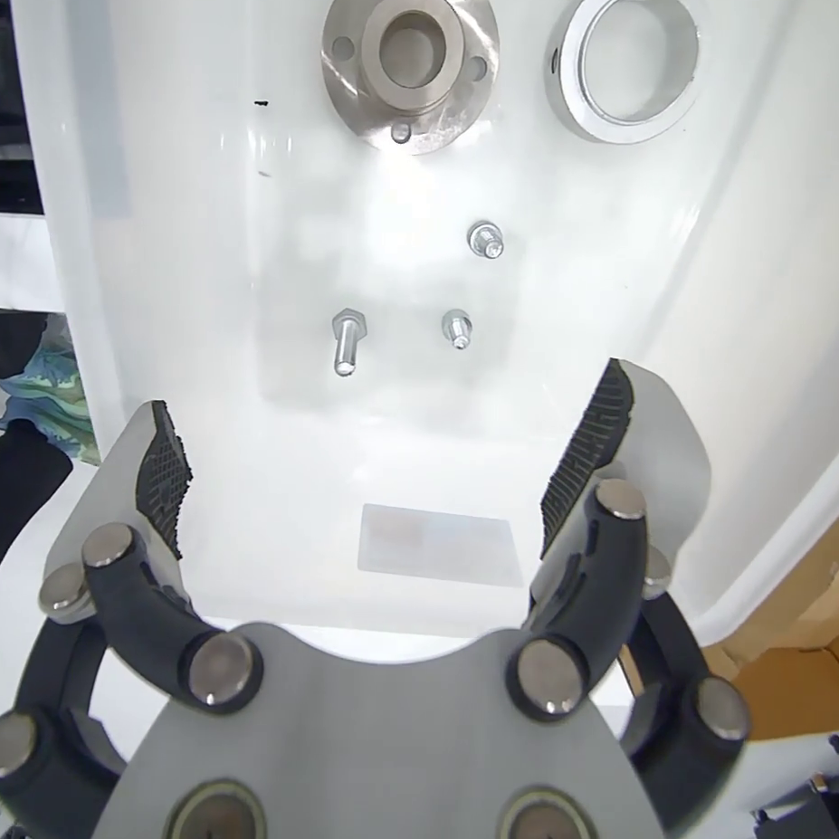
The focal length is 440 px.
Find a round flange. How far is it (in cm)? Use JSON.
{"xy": [422, 2], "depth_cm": 11.4}
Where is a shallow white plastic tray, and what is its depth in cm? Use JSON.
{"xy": [776, 253], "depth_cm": 16.9}
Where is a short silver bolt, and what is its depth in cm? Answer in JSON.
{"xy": [458, 327], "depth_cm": 18.1}
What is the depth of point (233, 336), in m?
0.196
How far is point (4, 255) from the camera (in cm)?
52.3
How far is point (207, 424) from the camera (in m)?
0.224
